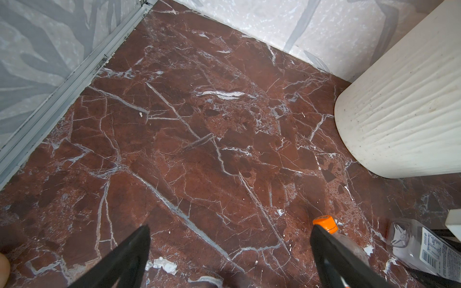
Q: Distance, please: fingertips to the orange cap at pixel <325, 220>.
(a) 91.2 cm (b) 21.4 cm (c) 34.7 cm (d) 56.2 cm
A: (b)
